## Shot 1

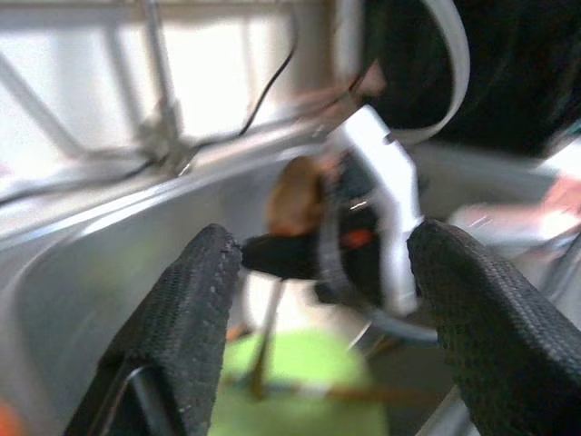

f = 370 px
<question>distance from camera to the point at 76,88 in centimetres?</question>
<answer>about 42.4 cm</answer>
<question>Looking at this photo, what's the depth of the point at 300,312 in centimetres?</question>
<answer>about 46.2 cm</answer>
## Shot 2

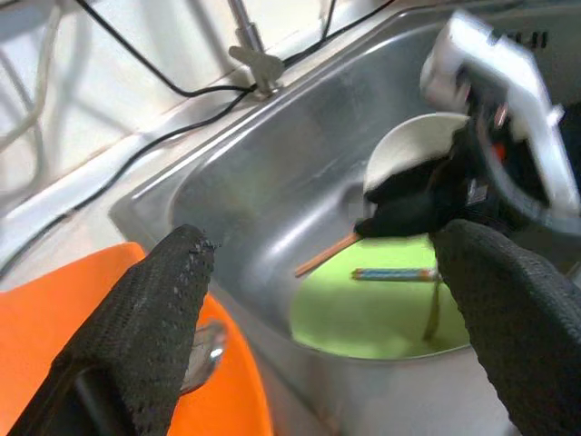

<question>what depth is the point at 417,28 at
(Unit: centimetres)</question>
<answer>about 50.0 cm</answer>
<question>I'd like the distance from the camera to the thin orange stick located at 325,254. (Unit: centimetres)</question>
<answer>about 46.0 cm</answer>
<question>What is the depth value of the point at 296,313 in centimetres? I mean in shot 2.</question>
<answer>about 40.7 cm</answer>
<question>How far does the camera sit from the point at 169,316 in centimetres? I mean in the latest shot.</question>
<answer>about 7.2 cm</answer>
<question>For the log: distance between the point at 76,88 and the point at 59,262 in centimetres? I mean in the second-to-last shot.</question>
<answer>about 21.0 cm</answer>
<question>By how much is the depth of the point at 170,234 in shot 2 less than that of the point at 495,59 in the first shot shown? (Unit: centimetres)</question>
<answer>32.2 cm</answer>
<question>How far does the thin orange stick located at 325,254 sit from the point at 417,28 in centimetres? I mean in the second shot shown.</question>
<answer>about 33.4 cm</answer>
